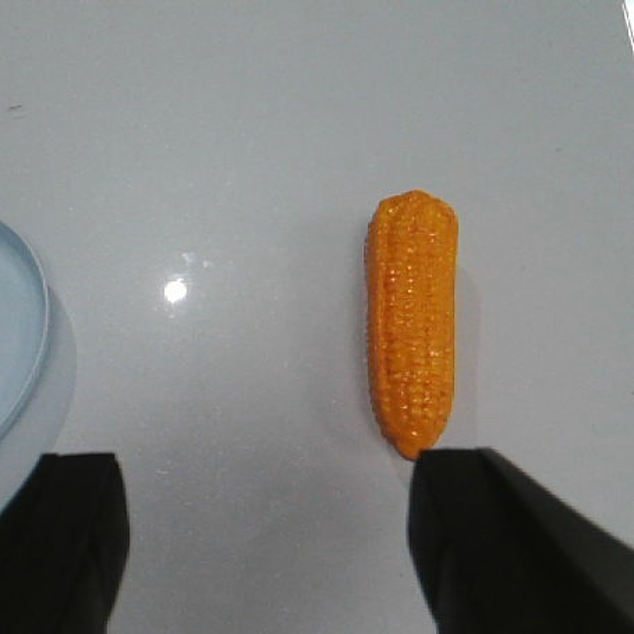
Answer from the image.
[INFO] longest extent of the corn: 13.2 centimetres
[INFO] grip width for the corn: 3.9 centimetres
[INFO] the corn distance from lens: 33.5 centimetres
